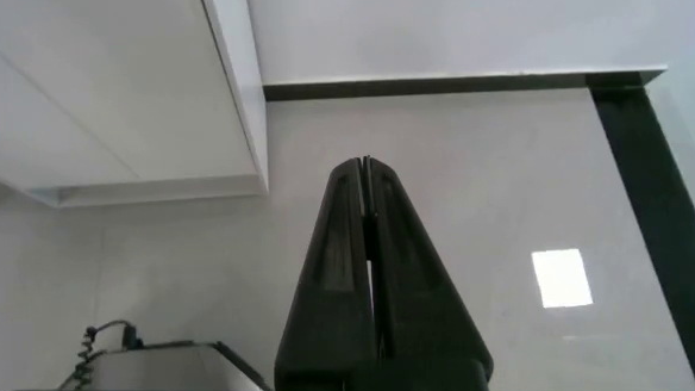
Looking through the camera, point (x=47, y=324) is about 91 centimeters away.
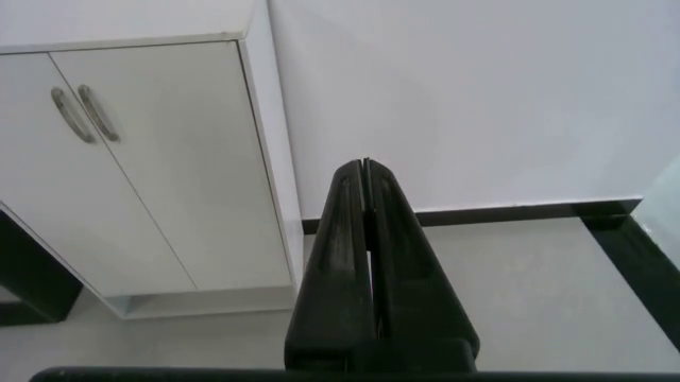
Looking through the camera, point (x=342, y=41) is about 77 centimeters away.
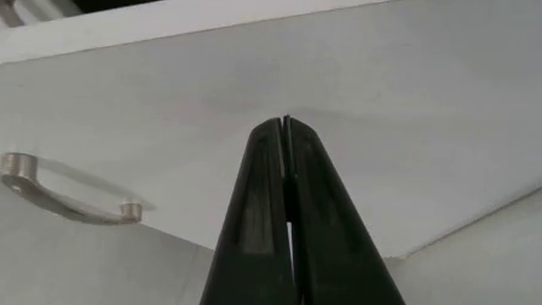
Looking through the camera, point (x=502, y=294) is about 77 centimeters away.
